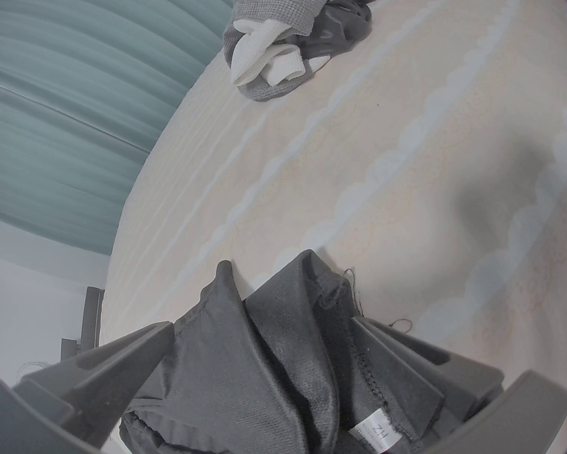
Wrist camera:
Quick one: depth of pixel (233, 101)? Tell me briefly. -> Somewhere near 287mm.
Quick one: depth of pixel (397, 277)? Tell me briefly. -> Somewhere near 87mm.
Quick one: depth of pixel (248, 240)? Tell me briefly. -> Somewhere near 159mm.
